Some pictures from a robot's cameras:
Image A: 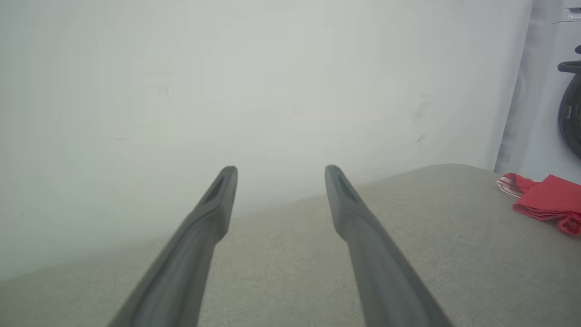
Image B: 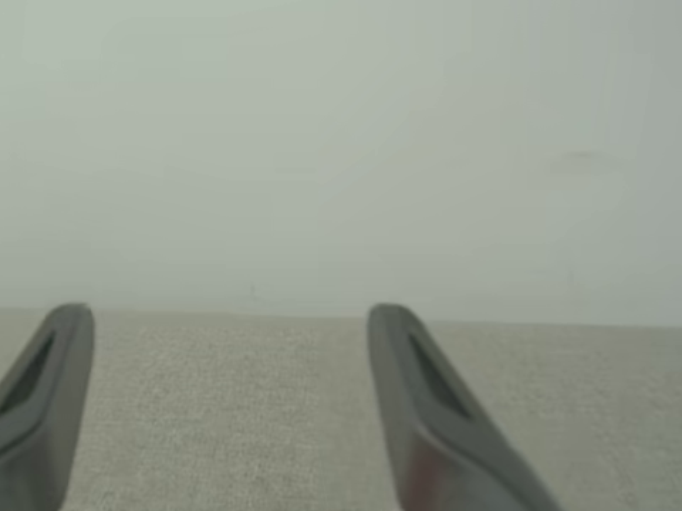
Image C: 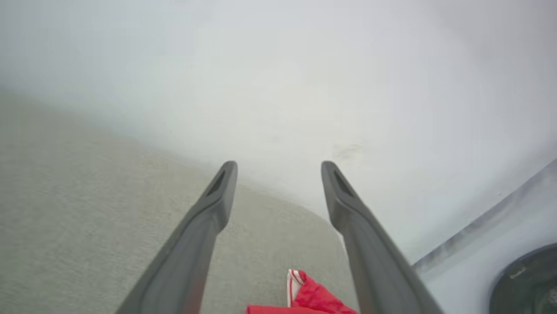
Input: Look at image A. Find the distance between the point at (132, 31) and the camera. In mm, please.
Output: That's 409mm.
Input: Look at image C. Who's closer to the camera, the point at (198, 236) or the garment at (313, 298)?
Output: The point at (198, 236) is closest.
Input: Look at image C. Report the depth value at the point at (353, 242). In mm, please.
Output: About 74mm from the camera.
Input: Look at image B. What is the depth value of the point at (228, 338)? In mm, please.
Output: 444mm.
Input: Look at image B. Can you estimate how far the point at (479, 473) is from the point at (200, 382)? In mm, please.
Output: It's about 323mm.
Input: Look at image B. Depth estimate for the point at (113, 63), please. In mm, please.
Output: Somewhere near 566mm.
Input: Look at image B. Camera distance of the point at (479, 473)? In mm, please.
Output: 80mm, roughly.
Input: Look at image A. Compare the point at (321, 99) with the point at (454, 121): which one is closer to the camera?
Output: Going with the point at (321, 99).
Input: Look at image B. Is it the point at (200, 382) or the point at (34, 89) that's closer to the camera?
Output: The point at (200, 382) is closer.
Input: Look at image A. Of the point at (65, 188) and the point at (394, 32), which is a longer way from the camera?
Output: The point at (394, 32) is more distant.
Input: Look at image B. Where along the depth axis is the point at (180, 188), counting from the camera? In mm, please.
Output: The point at (180, 188) sits about 604mm away.
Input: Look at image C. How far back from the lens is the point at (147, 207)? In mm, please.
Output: I'd say 303mm.
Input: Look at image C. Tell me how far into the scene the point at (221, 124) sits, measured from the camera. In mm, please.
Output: Estimated at 530mm.
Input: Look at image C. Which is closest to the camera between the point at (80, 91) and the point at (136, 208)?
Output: The closer one is the point at (136, 208).
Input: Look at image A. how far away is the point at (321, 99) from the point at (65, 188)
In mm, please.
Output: About 602mm apart.
